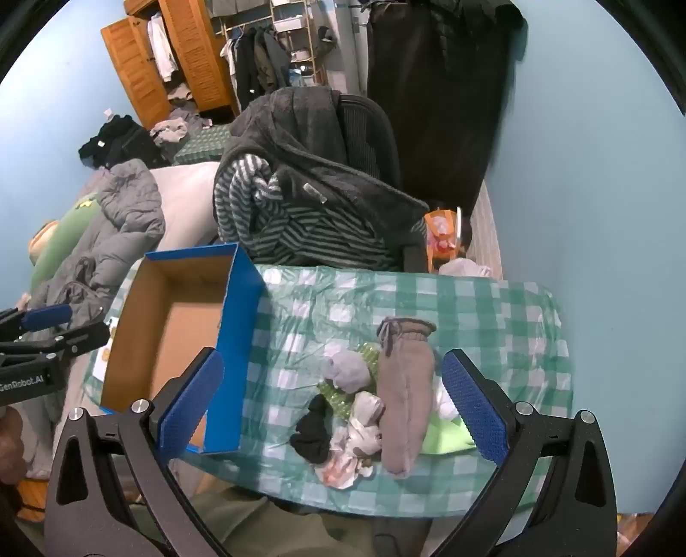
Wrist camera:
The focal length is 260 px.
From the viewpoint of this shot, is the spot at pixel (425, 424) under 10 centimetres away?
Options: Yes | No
No
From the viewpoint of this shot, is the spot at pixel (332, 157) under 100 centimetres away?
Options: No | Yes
Yes
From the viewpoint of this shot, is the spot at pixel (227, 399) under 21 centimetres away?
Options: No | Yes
No
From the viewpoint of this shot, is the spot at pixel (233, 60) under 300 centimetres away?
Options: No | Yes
Yes
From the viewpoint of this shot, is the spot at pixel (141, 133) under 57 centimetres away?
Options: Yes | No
No
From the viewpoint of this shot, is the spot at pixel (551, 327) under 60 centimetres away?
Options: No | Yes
Yes
